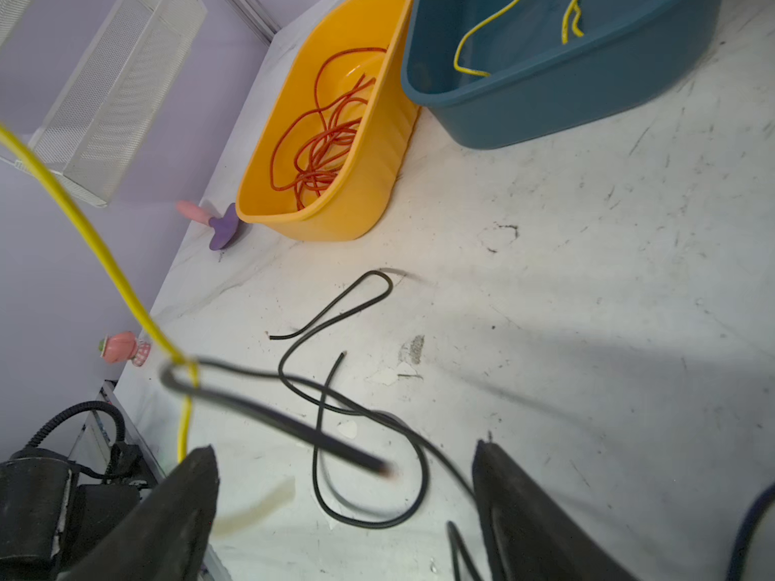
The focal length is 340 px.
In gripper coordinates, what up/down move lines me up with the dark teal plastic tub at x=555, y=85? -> 8.6 cm up
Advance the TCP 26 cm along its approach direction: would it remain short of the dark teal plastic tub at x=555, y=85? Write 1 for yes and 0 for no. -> 0
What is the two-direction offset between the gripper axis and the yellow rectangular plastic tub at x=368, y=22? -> 3.5 cm to the right, 14.1 cm up
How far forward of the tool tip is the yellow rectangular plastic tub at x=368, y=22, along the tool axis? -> 37.1 cm
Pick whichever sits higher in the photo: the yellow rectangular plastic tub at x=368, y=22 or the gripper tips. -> the yellow rectangular plastic tub at x=368, y=22
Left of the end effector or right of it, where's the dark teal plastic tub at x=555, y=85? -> right
